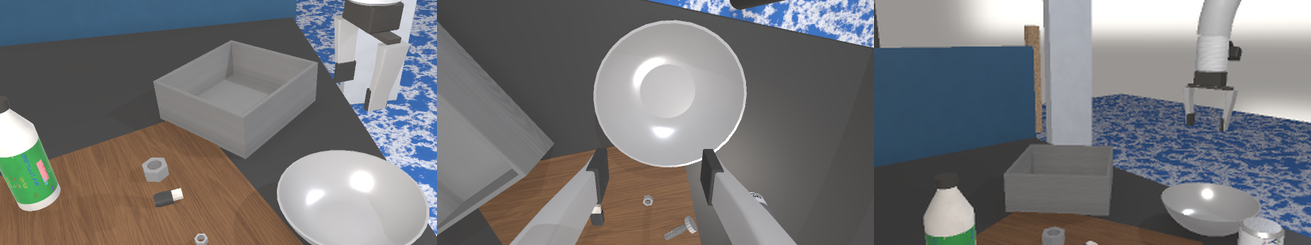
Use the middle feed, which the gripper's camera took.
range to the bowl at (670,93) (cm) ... 32.8
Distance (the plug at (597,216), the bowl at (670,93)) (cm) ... 25.8
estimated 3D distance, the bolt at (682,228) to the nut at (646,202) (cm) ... 8.1
